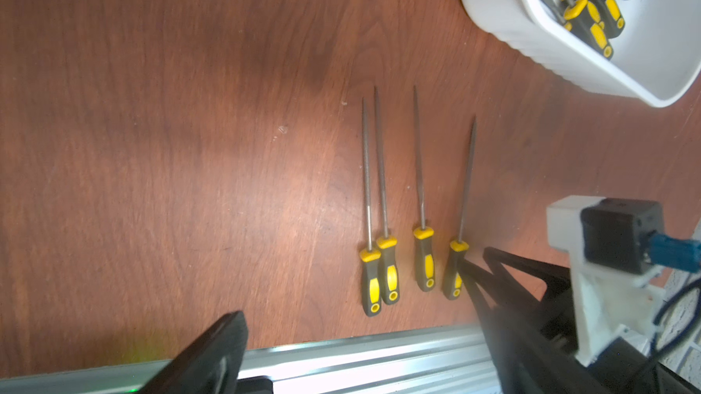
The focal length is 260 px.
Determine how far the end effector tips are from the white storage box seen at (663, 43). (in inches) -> 14.1 inches away.
